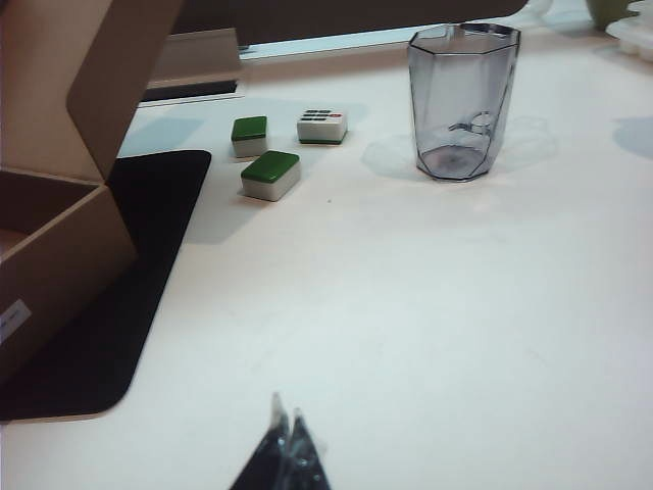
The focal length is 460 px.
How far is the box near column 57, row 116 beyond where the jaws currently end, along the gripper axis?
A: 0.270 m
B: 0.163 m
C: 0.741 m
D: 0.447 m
A: 0.270 m
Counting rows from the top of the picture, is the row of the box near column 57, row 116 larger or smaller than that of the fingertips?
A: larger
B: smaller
B: smaller
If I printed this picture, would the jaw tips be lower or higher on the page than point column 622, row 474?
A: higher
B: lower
A: higher
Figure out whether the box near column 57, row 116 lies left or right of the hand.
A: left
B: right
A: left
